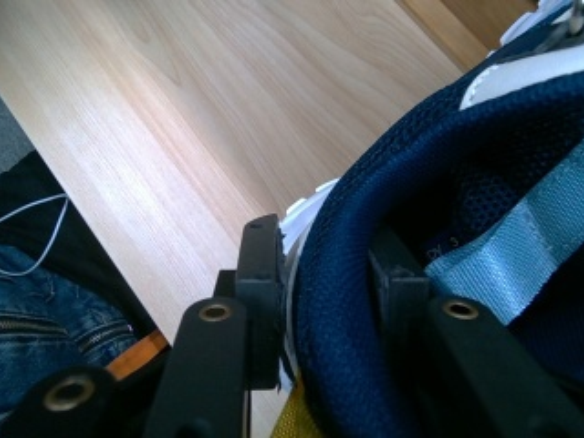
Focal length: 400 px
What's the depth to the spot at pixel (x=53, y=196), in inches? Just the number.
14.4
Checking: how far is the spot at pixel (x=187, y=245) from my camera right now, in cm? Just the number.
30.1
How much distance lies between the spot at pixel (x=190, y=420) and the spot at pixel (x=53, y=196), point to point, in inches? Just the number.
15.1
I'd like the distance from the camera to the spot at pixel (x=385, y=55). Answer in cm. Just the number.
31.7
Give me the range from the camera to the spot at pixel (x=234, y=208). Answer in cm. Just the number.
30.3
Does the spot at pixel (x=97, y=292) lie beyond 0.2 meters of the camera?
yep
